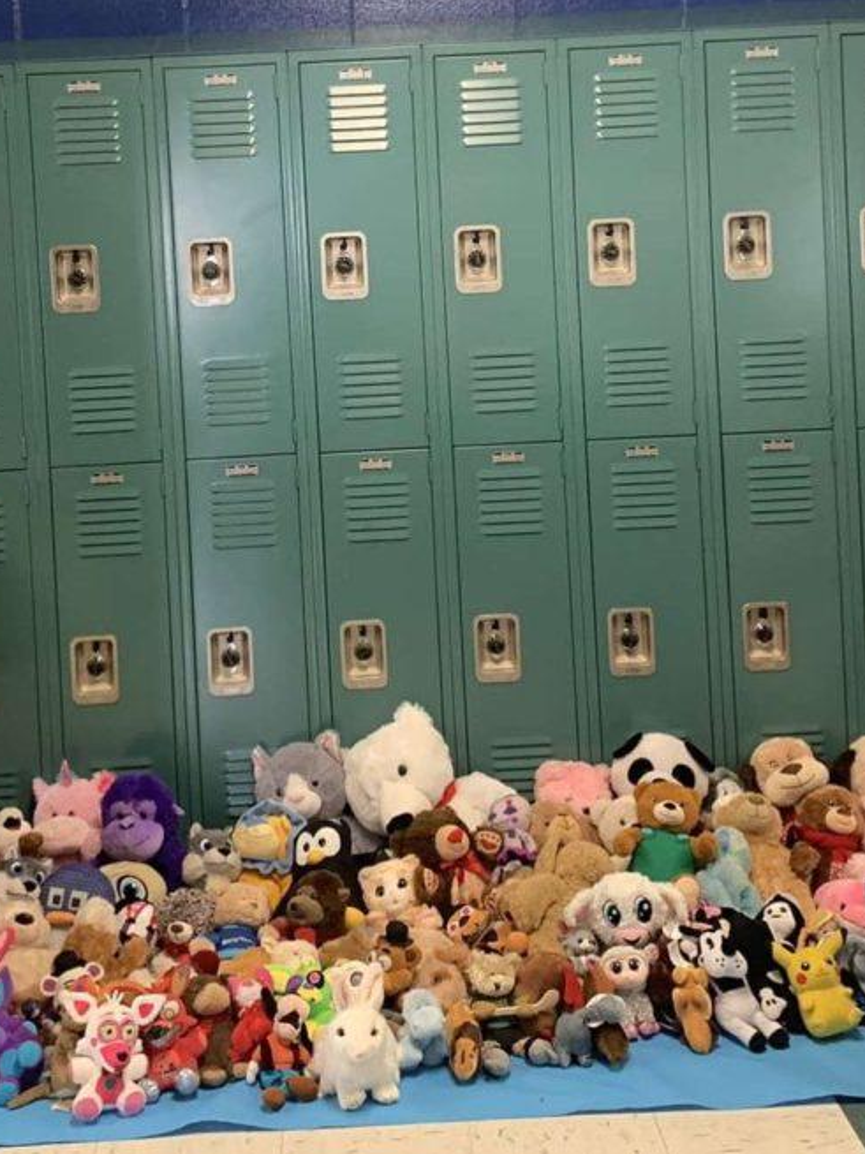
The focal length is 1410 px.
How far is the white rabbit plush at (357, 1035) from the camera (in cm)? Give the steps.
Endpoints: (353, 959), (353, 1110)
Physical span ~ 29.2 cm
Span in pixels = 1110 - 959 = 151 px
Distance = focal length * physical span / span in pixels = 1410 * 29.2 / 151 = 272.7 cm
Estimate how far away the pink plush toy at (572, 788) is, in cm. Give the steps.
Endpoints: (533, 780), (613, 794)
Physical span ~ 22.1 cm
Span in pixels = sqrt((613 - 533)**2 + (794 - 780)**2) = 81 px
Distance = focal length * physical span / span in pixels = 1410 * 22.1 / 81 = 384.7 cm
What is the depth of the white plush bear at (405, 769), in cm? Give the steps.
Endpoints: (346, 799), (446, 739)
Physical span ~ 31.6 cm
Span in pixels = sqrt((446 - 346)**2 + (799 - 739)**2) = 117 px
Distance = focal length * physical span / span in pixels = 1410 * 31.6 / 117 = 380.8 cm
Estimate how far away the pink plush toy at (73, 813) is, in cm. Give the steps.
Endpoints: (63, 762), (63, 864)
Physical span ~ 26.9 cm
Span in pixels = 864 - 762 = 102 px
Distance = focal length * physical span / span in pixels = 1410 * 26.9 / 102 = 371.9 cm
